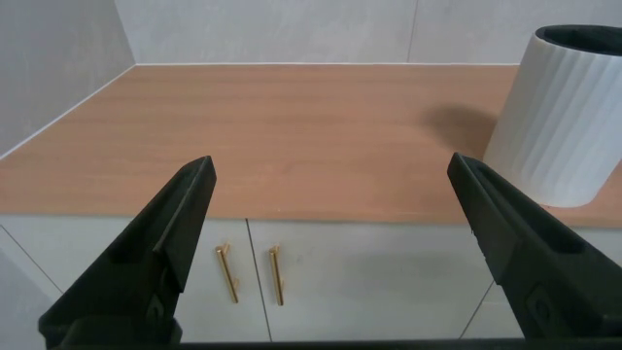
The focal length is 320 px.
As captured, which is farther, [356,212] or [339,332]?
[339,332]

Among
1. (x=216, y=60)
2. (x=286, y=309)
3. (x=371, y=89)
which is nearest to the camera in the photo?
(x=286, y=309)

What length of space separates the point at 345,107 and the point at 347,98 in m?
0.048

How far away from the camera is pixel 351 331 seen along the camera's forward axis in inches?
27.16

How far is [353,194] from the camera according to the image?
1.472 feet

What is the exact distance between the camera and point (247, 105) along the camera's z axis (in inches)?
27.13

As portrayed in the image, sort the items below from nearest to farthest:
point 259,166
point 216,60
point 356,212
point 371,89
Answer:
point 356,212, point 259,166, point 371,89, point 216,60

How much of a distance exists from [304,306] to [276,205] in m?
0.288

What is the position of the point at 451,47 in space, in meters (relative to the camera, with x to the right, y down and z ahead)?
(0.392, -0.360, 0.869)

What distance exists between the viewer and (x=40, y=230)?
49.9 cm

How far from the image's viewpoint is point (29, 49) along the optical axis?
59.4 centimetres

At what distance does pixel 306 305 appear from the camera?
0.619 meters

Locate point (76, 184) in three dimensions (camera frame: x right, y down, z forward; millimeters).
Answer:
(-354, 10, 480)

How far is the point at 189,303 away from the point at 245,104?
430 mm

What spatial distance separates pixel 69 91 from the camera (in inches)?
27.03

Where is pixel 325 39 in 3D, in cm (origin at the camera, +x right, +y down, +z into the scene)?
(4.4, -37.9, 86.8)

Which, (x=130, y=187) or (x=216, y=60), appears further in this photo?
(x=216, y=60)

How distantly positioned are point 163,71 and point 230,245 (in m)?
0.623

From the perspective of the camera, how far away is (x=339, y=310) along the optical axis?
62.9 centimetres

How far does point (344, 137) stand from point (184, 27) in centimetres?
59.7

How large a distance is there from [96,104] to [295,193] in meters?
0.553

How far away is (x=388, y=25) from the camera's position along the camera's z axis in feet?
2.758

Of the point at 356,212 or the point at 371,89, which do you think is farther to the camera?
the point at 371,89
